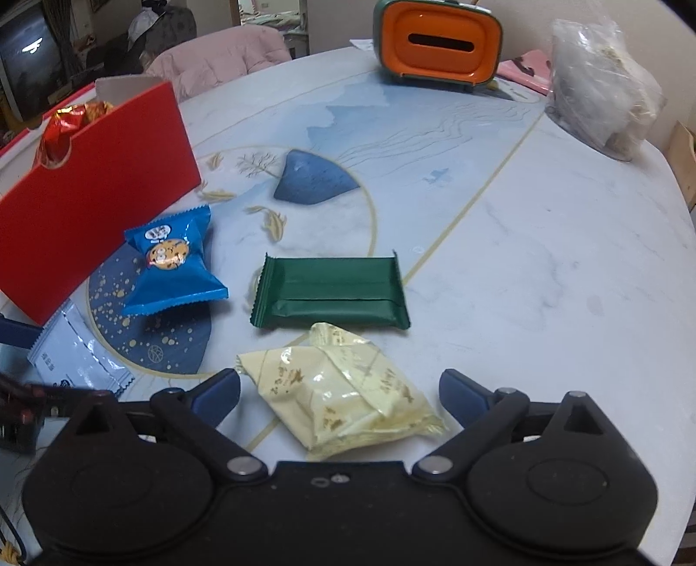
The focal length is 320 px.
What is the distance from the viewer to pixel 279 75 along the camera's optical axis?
456 millimetres

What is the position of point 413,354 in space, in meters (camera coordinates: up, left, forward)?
(-0.032, -0.039, 0.174)

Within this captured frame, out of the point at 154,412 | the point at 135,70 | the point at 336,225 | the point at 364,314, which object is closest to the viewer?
the point at 154,412

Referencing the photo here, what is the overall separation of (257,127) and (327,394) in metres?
0.331

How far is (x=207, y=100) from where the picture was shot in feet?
1.342

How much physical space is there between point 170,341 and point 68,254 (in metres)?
0.125

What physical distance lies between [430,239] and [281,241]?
106mm

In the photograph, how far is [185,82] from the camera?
0.744m

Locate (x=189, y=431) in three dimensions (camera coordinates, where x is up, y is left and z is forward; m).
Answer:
(-0.032, 0.036, 0.066)

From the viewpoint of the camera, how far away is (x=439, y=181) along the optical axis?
26.4 centimetres

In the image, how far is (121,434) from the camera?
0.187 ft

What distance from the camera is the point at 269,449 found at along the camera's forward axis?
0.476ft

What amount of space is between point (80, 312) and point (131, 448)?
0.211m

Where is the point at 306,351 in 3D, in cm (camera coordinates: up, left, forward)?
(-2.2, 1.5, 13.1)

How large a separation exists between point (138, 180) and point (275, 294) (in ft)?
0.521

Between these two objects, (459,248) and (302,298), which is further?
(459,248)

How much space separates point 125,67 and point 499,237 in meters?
2.056

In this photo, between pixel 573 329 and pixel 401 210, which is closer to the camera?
pixel 573 329

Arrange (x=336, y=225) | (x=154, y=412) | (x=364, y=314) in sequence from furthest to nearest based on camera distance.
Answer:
(x=336, y=225), (x=364, y=314), (x=154, y=412)

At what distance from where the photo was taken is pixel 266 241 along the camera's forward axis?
225 millimetres

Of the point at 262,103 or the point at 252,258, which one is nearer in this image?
the point at 252,258

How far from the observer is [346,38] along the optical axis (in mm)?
879

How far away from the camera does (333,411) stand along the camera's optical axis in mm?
111
